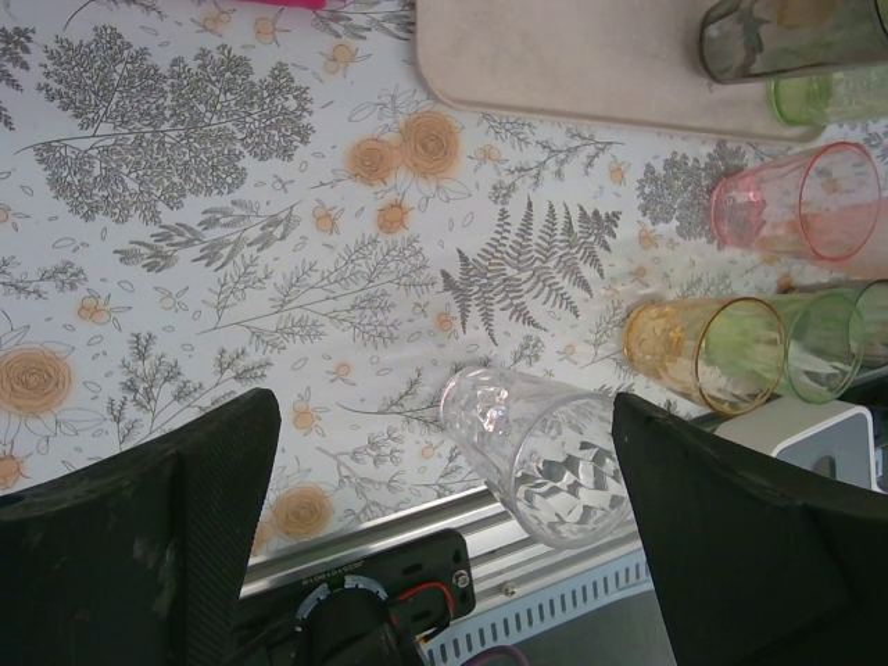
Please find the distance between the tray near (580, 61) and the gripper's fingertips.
34.3 centimetres
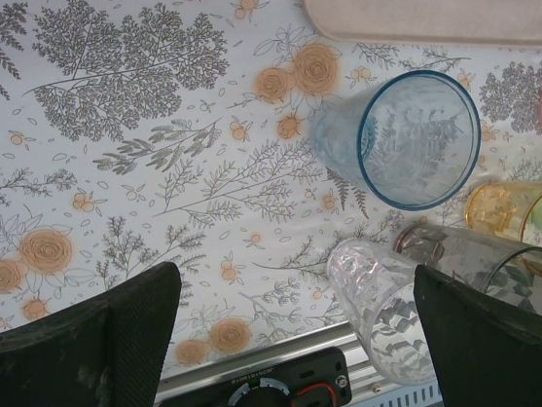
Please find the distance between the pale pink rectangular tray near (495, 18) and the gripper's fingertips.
36.4 centimetres
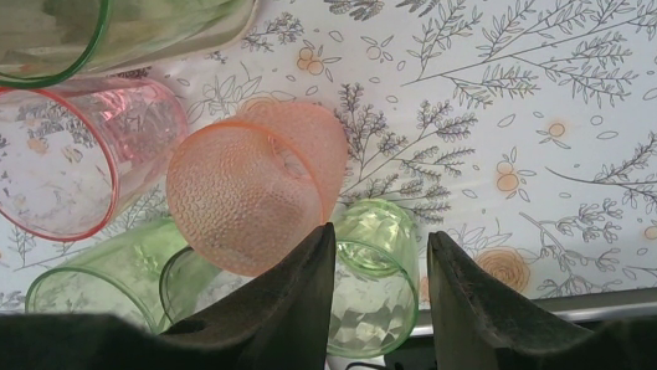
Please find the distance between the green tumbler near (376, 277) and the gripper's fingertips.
19.4 centimetres
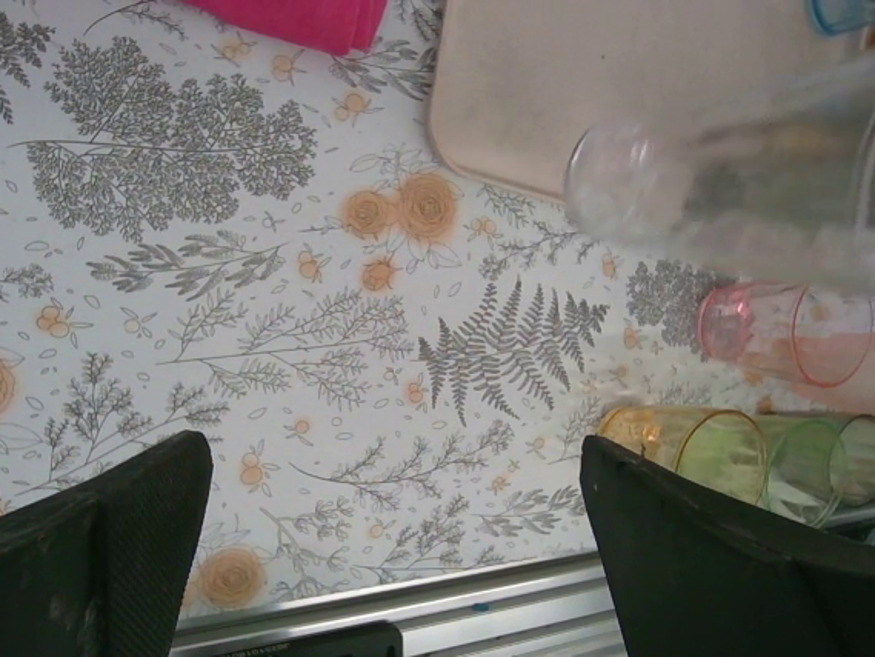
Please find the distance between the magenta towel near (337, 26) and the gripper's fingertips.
28.3 centimetres
